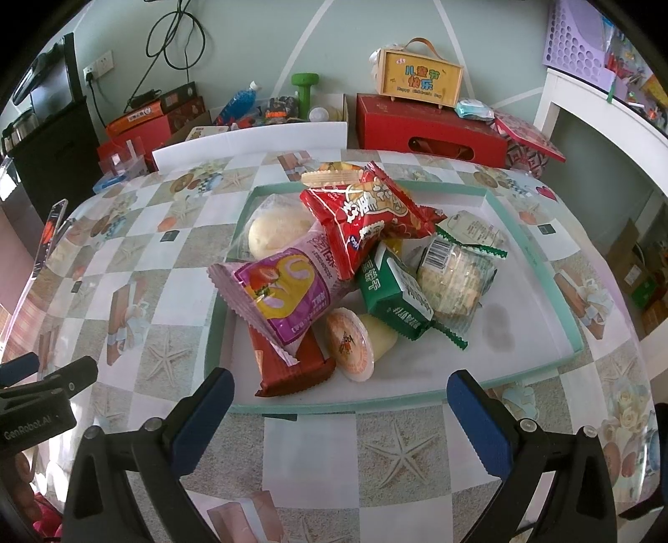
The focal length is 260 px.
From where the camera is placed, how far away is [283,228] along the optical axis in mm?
196

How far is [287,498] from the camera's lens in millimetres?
123

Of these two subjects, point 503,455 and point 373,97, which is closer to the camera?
point 503,455

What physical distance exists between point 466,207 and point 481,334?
0.601 ft

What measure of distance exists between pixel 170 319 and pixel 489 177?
0.485 m

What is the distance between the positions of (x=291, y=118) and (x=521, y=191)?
519mm

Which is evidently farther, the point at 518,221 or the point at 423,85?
the point at 423,85

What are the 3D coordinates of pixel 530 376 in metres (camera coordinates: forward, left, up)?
(0.161, -0.159, -0.068)

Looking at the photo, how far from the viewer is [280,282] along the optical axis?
13.1 cm

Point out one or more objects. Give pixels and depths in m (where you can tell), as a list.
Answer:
- long red cardboard box (430,130): 0.417 m
- green dumbbell (305,90): 0.508 m
- yellow handled gift case (422,79)
- brown bar (292,368): 0.148 m
- pink bag (284,293): 0.131 m
- teal tray (515,348): 0.176 m

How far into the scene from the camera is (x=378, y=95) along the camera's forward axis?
53.0 centimetres

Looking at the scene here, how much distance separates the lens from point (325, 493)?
0.126 meters

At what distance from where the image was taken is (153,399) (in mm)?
154

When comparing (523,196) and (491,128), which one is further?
(491,128)

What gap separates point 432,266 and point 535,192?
0.361 metres

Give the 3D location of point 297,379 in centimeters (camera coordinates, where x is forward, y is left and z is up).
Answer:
(14.9, 2.5, -5.1)

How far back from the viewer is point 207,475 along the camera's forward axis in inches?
4.94

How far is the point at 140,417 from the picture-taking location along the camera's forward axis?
143 millimetres
